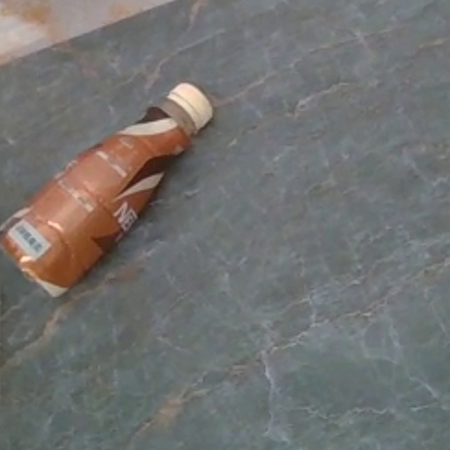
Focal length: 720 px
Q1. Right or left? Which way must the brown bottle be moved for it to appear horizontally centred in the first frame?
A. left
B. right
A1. B.

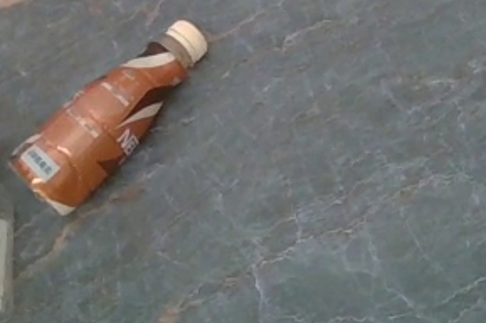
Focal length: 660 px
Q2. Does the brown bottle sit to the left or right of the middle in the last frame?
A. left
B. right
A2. A.

